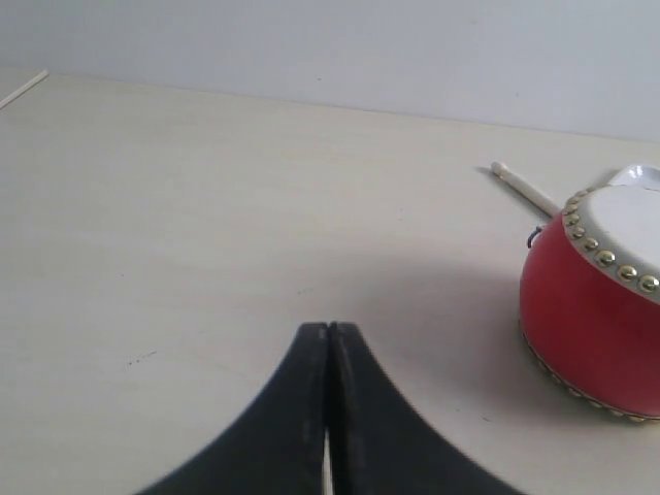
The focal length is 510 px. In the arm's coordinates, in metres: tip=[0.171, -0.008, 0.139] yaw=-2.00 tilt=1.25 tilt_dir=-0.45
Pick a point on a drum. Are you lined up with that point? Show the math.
Drum: at (593, 310)
Going straight down, the gripper lands: below the picture
Offset right in the picture ≈ 0.157 m
Offset up in the picture ≈ 0.121 m
Picture right, in the arm's axes = (cos(yaw), sin(yaw)) = (cos(-2.00), sin(-2.00)) = (-0.416, -0.909)
Picture up, in the arm's axes = (-sin(yaw), cos(yaw)) = (0.909, -0.416)
Move = offset right × picture right + offset up × picture up = 0.157 × (-0.416, -0.909) + 0.121 × (0.909, -0.416) = (0.045, -0.193) m
Goal = tip + move = (0.171, -0.008) + (0.045, -0.193) = (0.216, -0.201) m
Length of the move = √(0.045² + (-0.193)²) = 0.198 m
Lined up (within 0.02 m)? 0.198 ≥ 0.02, so no
